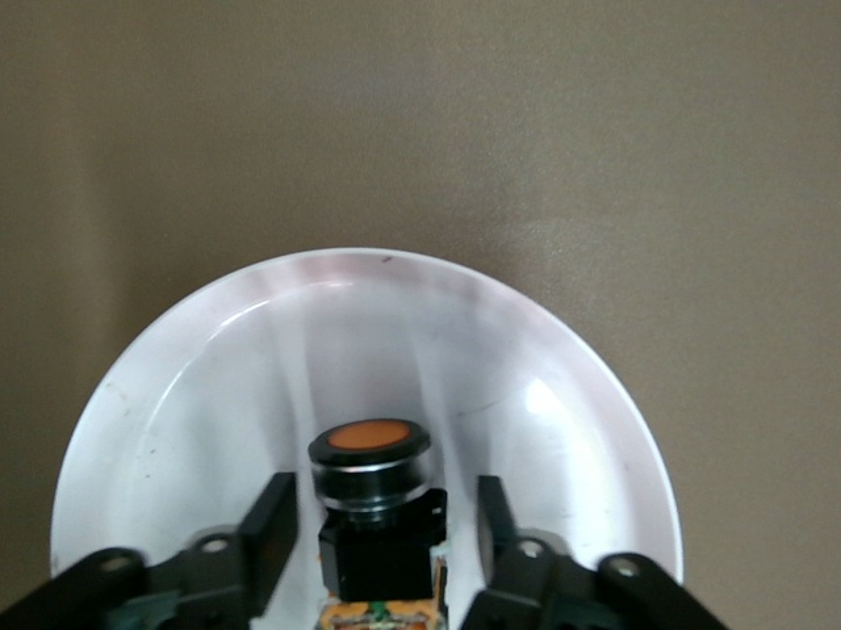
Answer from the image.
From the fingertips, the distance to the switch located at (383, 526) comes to 29 mm.
